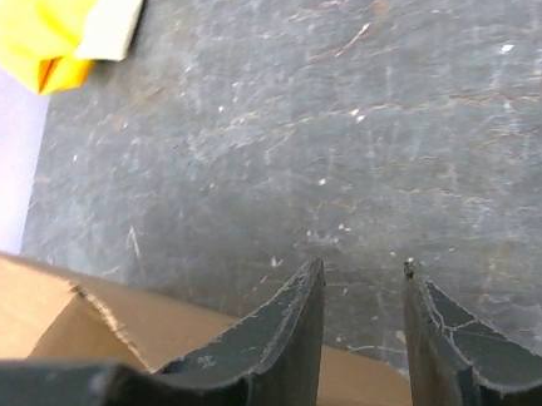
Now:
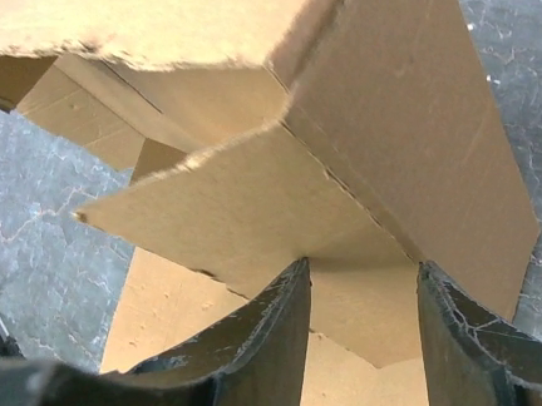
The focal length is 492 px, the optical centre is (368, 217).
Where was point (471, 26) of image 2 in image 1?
[322, 182]
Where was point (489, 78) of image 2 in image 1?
[342, 226]
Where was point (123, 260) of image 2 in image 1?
hidden
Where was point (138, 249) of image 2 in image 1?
hidden
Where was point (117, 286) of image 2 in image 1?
out of view
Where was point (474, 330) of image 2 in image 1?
on the gripper
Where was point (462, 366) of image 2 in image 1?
on the gripper
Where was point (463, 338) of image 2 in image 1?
on the gripper
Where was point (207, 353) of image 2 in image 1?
on the gripper
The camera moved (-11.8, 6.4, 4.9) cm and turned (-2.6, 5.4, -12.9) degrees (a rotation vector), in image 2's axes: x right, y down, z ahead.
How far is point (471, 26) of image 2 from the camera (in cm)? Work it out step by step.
Same point in image 1: (322, 182)
Lens distortion: small
Corrected for the turn = (322, 182) rotated by (2.6, -5.4, 12.9) degrees = (286, 144)
Disparity in x = 286 − 471 = -185 px
Pixels from centre = 286 − 368 = -82 px
Depth = (focal length × move right − pixels from centre × move ahead) / disparity = (492 × (-11.8) − (-82) × 4.9) / (-185) = (-5805.6 − (-401.8)) / (-185) = -5403.8 / (-185) = 29.2 cm
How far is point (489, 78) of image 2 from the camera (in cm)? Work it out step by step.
Same point in image 1: (342, 226)
Lens distortion: small
Corrected for the turn = (342, 226) rotated by (2.6, -5.4, 12.9) degrees = (297, 192)
Disparity in x = 297 − 489 = -192 px
Pixels from centre = 297 − 368 = -71 px
Depth = (focal length × move right − pixels from centre × move ahead) / disparity = (492 × (-11.8) − (-71) × 4.9) / (-192) = (-5805.6 − (-347.9)) / (-192) = -5457.7 / (-192) = 28.4 cm
